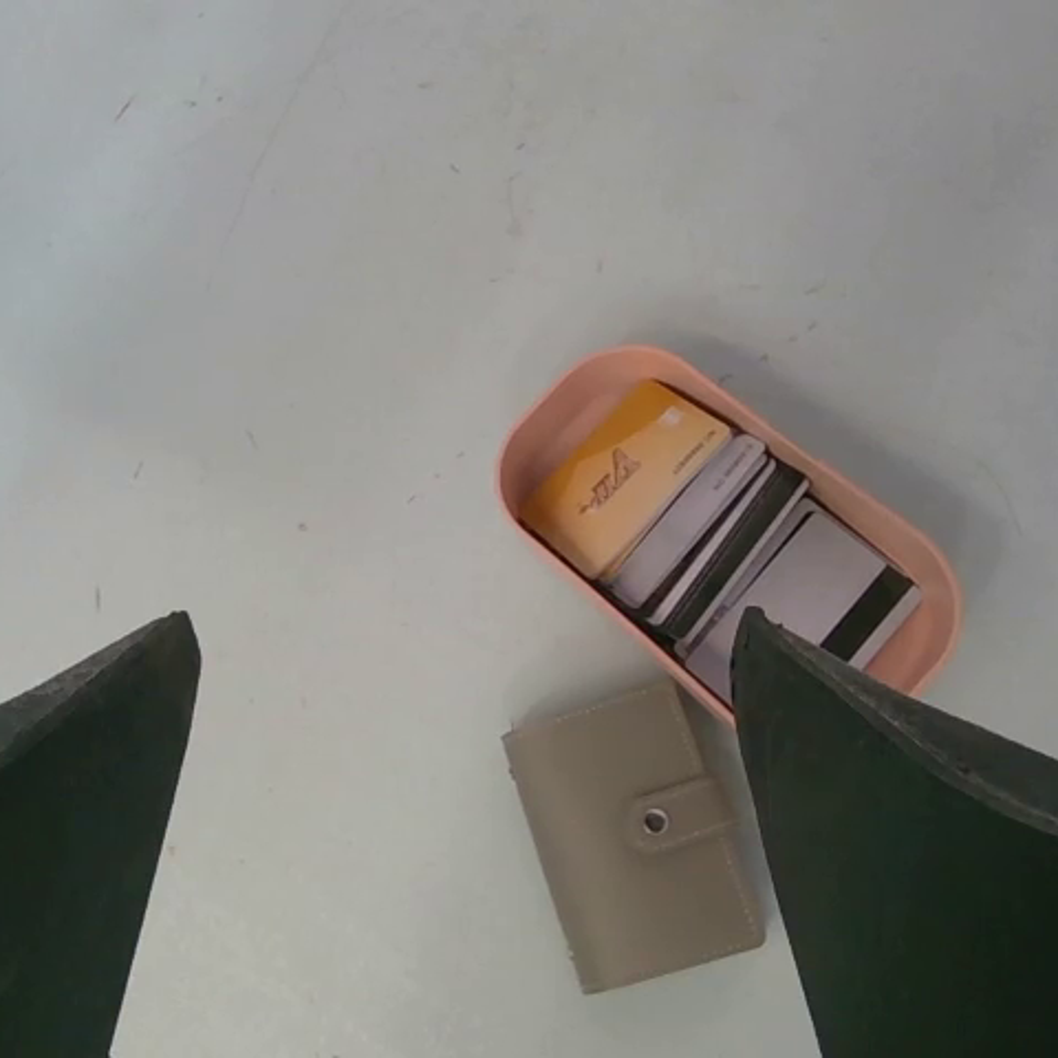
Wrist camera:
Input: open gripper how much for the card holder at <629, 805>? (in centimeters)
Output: That'd be about 7.7 cm.
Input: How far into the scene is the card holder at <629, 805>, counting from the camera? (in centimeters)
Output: I'd say 36.7 cm.
